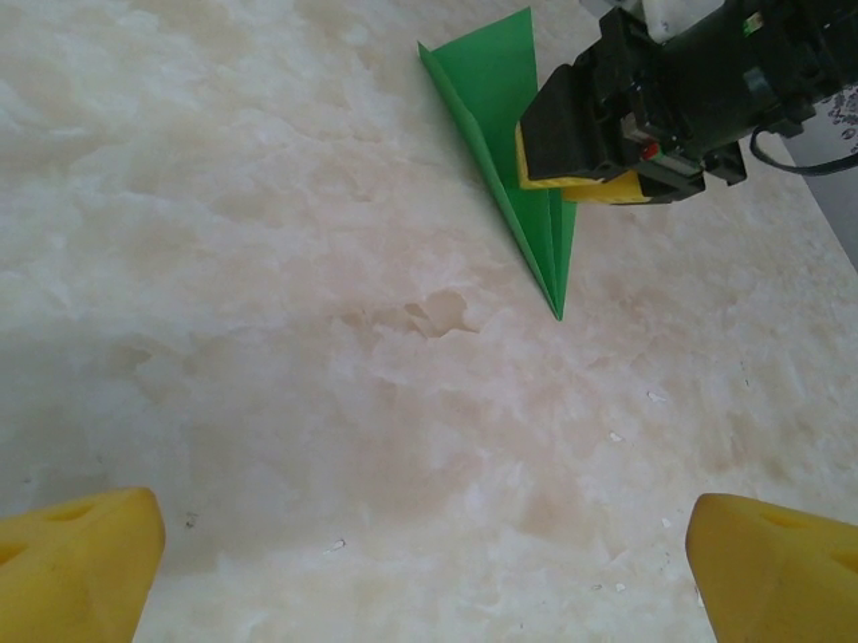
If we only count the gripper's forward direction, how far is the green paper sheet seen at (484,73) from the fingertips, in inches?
12.3
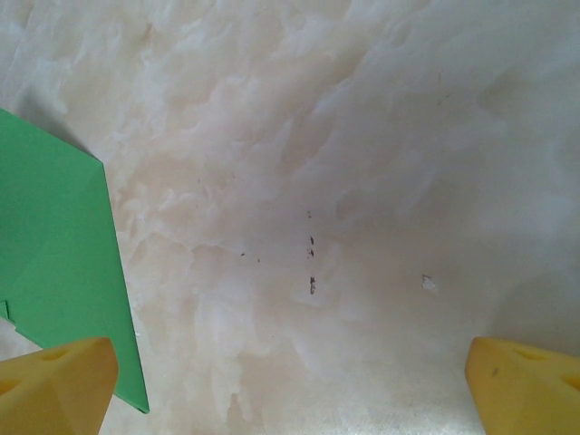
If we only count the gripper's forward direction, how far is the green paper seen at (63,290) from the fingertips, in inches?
3.3
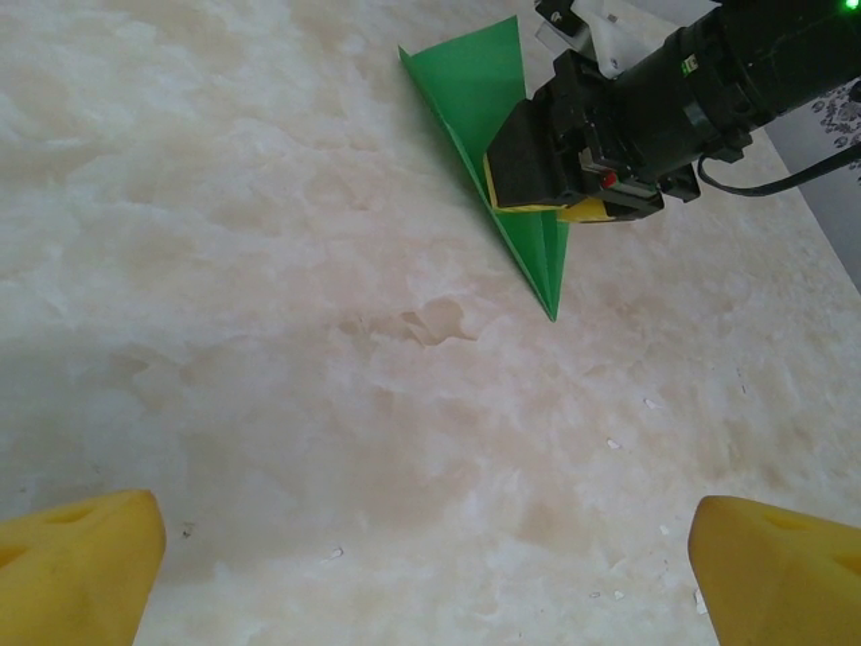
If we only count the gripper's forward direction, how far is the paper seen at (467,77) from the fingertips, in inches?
12.0
